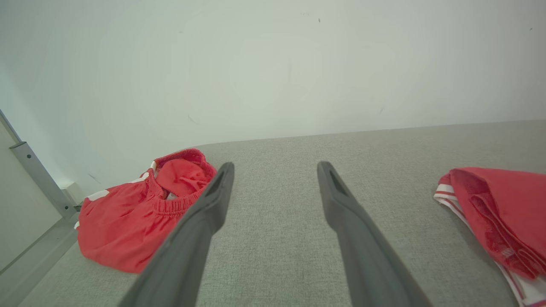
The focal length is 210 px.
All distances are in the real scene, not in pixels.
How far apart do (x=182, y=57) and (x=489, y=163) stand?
2.316ft

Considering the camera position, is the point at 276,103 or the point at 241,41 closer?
the point at 241,41

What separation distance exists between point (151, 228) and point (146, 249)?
0.023 m

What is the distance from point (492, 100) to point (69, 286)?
1000mm

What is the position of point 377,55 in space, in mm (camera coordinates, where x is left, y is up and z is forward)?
(-280, 287, 540)

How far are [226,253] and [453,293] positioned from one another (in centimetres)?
22.0

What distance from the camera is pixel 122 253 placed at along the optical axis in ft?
0.735

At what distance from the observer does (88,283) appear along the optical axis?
0.225 metres

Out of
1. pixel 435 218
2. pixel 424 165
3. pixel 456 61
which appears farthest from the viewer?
pixel 456 61

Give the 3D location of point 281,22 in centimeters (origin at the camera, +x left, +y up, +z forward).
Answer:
(-2.3, 35.8, 51.8)

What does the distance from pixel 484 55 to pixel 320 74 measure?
0.442 m

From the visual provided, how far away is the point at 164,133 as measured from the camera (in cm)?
67.6

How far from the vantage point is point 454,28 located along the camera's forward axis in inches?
19.59

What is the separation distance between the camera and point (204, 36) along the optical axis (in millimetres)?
541

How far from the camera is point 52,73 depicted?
60.4 centimetres

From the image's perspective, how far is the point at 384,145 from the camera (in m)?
0.384

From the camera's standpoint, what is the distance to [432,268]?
19.0cm

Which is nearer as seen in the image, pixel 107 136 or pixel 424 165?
pixel 424 165

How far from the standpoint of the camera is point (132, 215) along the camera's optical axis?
28.2cm

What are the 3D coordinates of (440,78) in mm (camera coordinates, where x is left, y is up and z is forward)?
(-468, 236, 555)

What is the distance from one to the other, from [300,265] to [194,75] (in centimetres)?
57.7

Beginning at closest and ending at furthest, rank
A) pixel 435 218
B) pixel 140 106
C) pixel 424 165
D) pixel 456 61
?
pixel 435 218 < pixel 424 165 < pixel 456 61 < pixel 140 106
